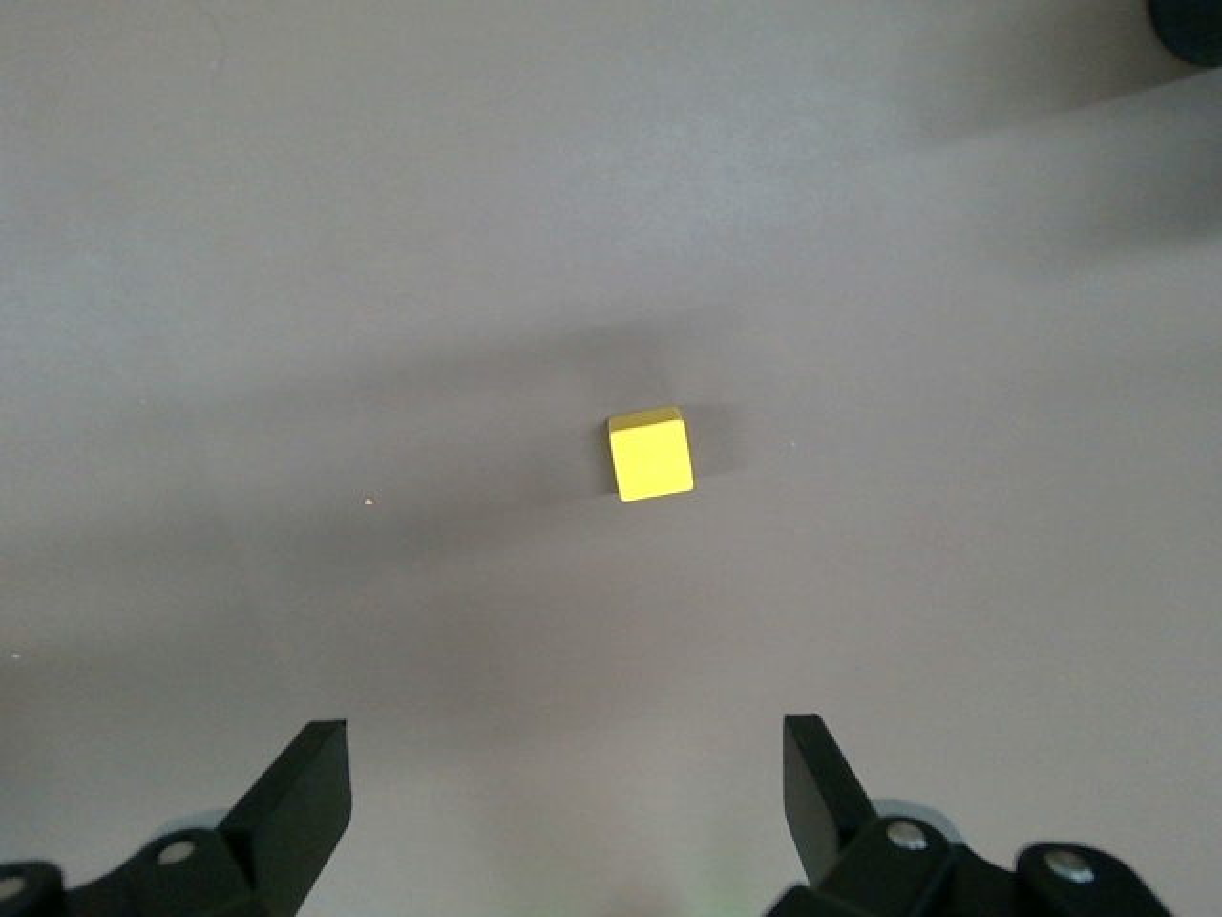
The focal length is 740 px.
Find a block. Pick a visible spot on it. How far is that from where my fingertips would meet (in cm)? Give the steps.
Where the fingertips would meet: at (566, 730), depth ~ 16.4 cm
Block: at (650, 457), depth ~ 47.9 cm
Ahead = object depth - fingertip depth = 47.9 - 16.4 = 31.5 cm
Right of the fingertips ~ 3.3 cm
Down from the fingertips ~ -6.2 cm
Straight-line distance = sqrt(ahead**2 + right**2 + down**2) = sqrt(31.5**2 + 3.3**2 + (-6.2)**2) = 32.3 cm
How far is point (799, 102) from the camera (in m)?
0.464
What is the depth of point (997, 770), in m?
0.603
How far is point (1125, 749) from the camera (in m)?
0.596
